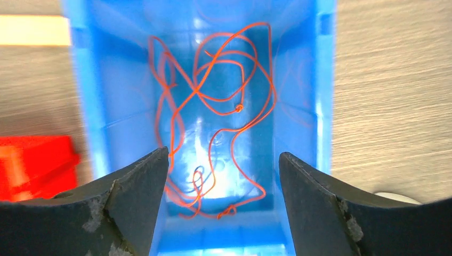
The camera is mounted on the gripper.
Give me the signed offset of the orange knot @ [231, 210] from the camera along each of the axes x forward, y left, z up, in mm. Answer: (271, -5, -96)
